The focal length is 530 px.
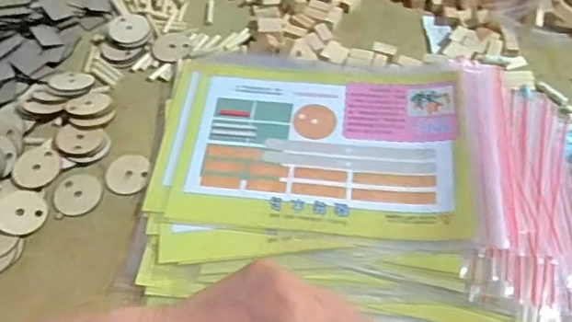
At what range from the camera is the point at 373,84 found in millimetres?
438

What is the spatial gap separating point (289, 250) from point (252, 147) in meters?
0.09

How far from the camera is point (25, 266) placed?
373 mm

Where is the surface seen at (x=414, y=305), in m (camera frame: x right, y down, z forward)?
(0.082, 0.093, 0.343)

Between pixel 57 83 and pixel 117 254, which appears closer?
pixel 117 254

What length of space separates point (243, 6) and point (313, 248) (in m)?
0.26

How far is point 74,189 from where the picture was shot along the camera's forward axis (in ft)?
1.32

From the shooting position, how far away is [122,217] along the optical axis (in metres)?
0.39

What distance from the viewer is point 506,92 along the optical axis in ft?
1.35

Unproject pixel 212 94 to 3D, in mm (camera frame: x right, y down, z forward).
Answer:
(-60, -54, 437)

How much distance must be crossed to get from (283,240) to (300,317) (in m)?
0.12

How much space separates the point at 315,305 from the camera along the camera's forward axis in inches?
10.23

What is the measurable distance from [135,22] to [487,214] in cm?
34.2

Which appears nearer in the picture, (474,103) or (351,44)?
(474,103)

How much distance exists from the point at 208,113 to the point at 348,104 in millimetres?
112

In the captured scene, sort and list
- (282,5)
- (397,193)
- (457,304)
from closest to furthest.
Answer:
(457,304) < (397,193) < (282,5)

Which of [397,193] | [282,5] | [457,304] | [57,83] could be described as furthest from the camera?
[282,5]

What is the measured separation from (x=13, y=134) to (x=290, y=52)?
0.761 ft

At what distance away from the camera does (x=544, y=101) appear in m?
0.41

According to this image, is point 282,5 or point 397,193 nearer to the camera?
point 397,193

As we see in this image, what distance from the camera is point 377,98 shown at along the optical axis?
42.9cm

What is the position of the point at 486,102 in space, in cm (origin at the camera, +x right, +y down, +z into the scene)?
(15.1, -4.4, 40.2)

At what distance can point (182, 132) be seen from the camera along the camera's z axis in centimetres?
42.1
